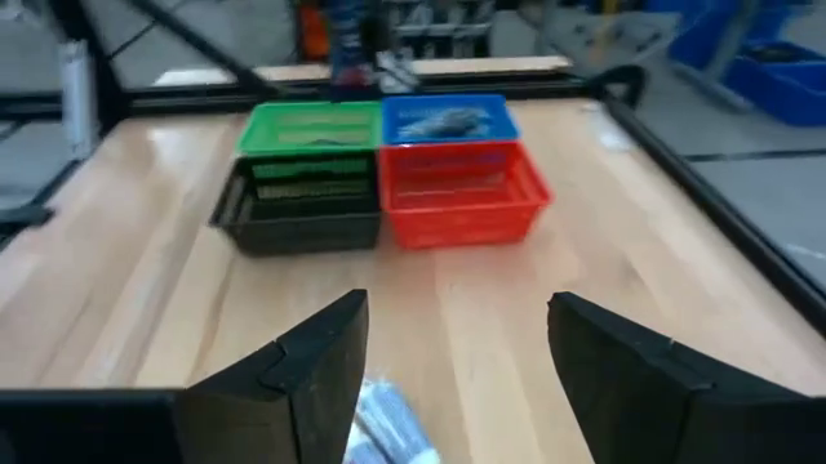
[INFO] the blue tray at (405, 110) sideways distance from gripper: Left: 2.4 cm.
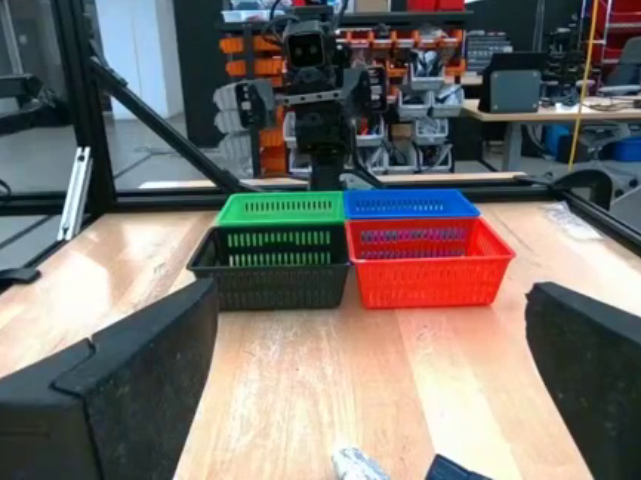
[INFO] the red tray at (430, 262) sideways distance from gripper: Right: 8.4 cm.
